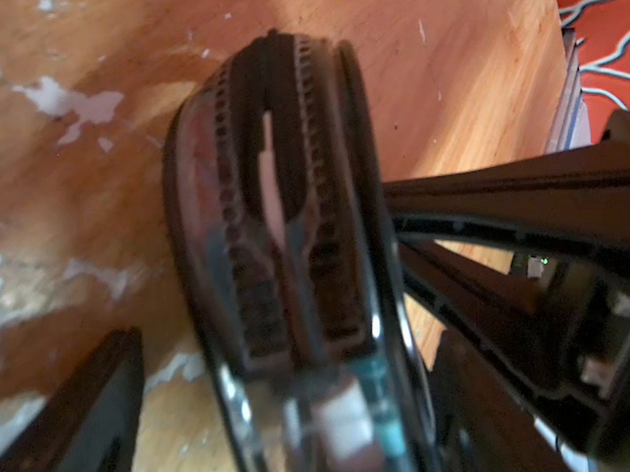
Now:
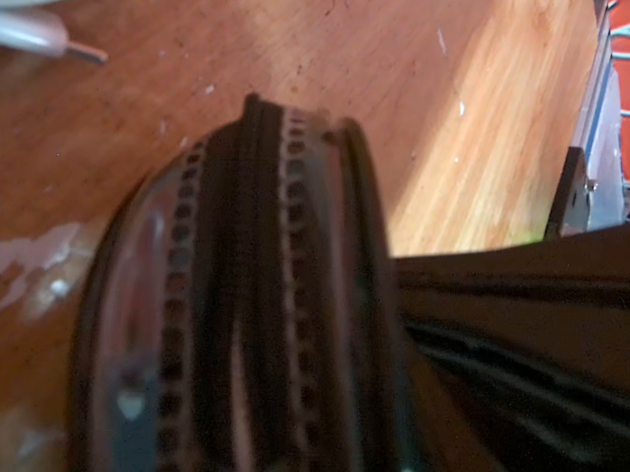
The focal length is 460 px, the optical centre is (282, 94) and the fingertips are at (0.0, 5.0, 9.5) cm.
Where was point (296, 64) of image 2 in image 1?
[298, 15]
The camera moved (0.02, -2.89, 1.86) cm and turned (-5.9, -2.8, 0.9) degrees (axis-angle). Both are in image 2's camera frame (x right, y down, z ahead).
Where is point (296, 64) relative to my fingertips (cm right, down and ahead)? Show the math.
Match in image 1: (298, 15)
Lens distortion: small
Corrected for the turn = (298, 15) rotated by (5.9, 2.8, -0.9) degrees = (320, -36)
Parallax in y = -36 - 64 = -100 px
Pixels from centre = -36 - 94 = -130 px
Depth = (focal length · move down - pixels from centre · move ahead) / parallax = (460 · (-2.89) - (-130) · 1.86) / (-100) = (-1329.4 - (-241.8)) / (-100) = -1087.6 / (-100) = 10.9 cm
Right of the camera = (x - centre x) · depth / focal length = (296 - 282) · 10.9 / 460 = 0.3 cm
Down from the camera = (y - centre y) · depth / focal length = (64 - 94) · 10.9 / 460 = -0.7 cm
From the fingertips = (right, down, depth) - fingertips = (0.3, -0.7, 10.9) - (0.0, 5.0, 9.5) = (0.3, -5.7, 1.4) cm
Between the fingers? no
